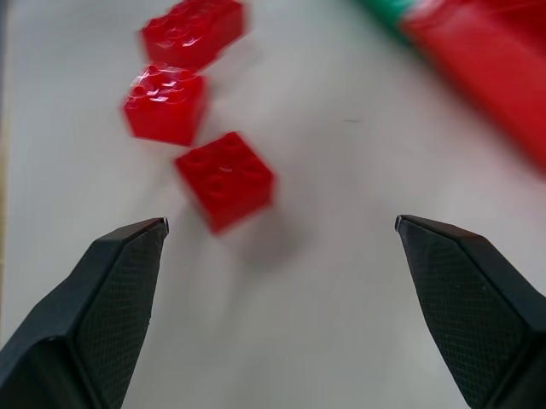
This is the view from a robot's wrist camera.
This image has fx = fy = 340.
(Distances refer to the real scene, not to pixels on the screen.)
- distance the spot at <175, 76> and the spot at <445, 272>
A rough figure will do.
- 5 inches.
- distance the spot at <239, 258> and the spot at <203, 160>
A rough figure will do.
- 2 inches.
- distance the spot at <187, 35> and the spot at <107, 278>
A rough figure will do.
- 6 inches.
